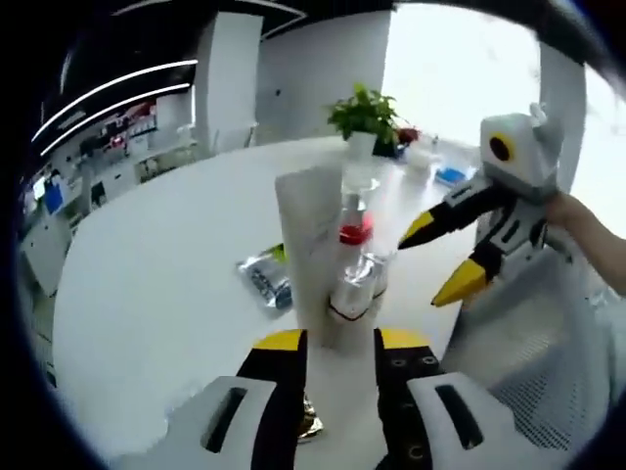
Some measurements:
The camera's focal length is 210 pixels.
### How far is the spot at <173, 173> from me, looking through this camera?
Approximately 69.7 cm.

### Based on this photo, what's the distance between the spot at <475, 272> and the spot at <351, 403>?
Around 16.5 cm, point to point.

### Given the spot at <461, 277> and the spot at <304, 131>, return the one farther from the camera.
The spot at <304, 131>, it's more distant.

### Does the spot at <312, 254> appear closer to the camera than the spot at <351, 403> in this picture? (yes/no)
Yes

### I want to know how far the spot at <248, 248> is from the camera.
The spot at <248, 248> sits about 33.7 cm away.

